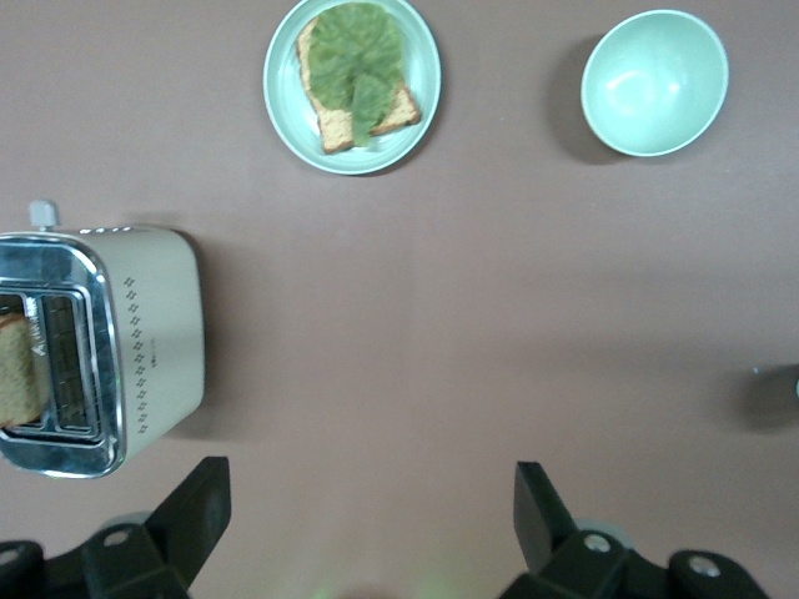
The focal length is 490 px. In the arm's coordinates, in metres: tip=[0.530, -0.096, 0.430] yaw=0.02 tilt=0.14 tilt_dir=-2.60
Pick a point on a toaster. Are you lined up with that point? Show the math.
Toaster: at (101, 353)
Spot straight below the gripper: (438, 300)
Offset right in the image: about -0.316 m
Offset up in the image: about -0.028 m
Image right, in the arm's axes = (cos(yaw), sin(yaw)) = (cos(0.02), sin(0.02)) = (1.000, 0.020)
Image up, in the arm's axes = (-sin(yaw), cos(yaw)) = (-0.020, 1.000)
Move = offset right * image right + offset up * image up = -0.316 * (1.000, 0.020) + (-0.028) * (-0.020, 1.000) = (-0.315, -0.034) m
Target = tip + move = (0.530, -0.096) + (-0.315, -0.034) = (0.215, -0.130) m
Length of the move = sqrt((-0.315)^2 + (-0.034)^2) = 0.317 m
Lined up (within 0.02 m)? 0.317 >= 0.02, so no
